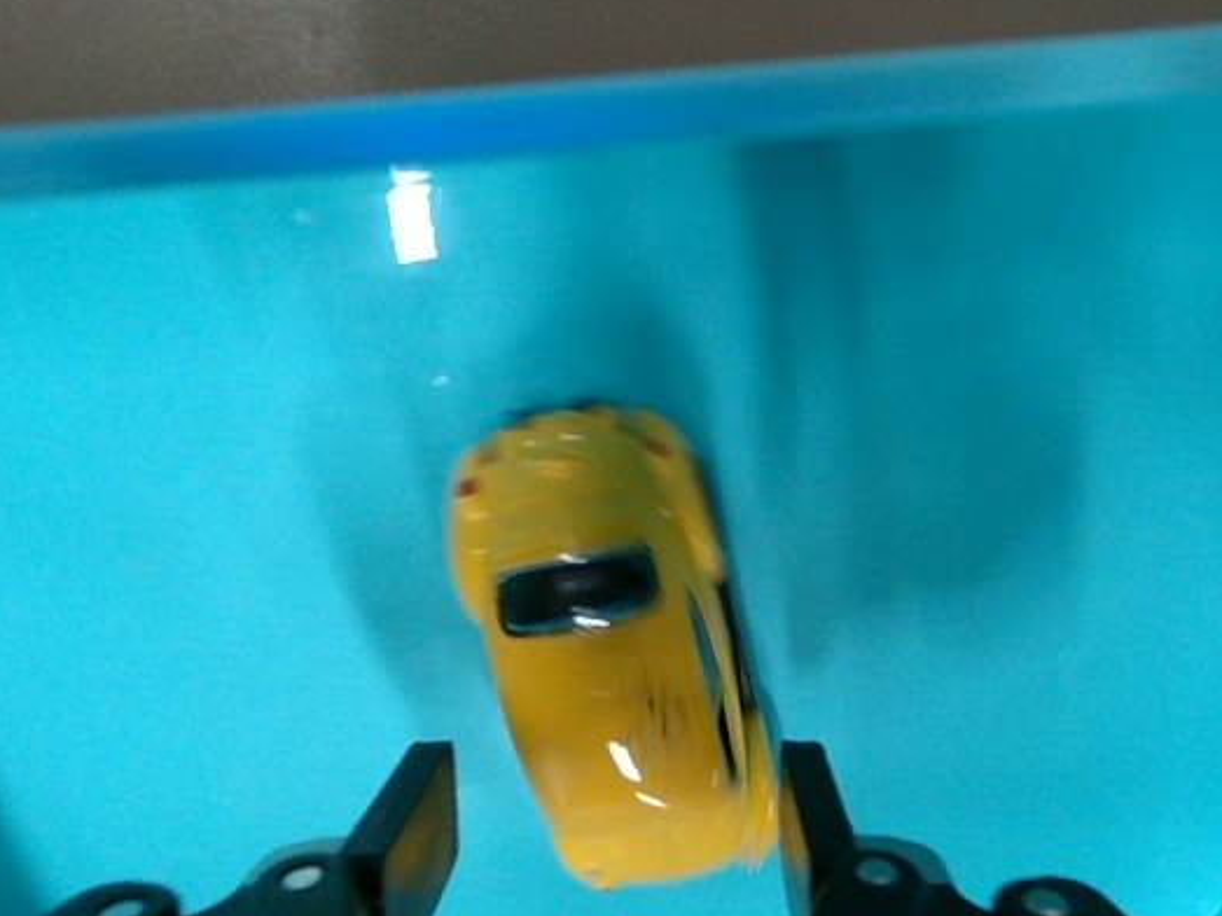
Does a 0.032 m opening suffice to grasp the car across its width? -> no
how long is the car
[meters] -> 0.091 m
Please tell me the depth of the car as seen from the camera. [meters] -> 0.152 m
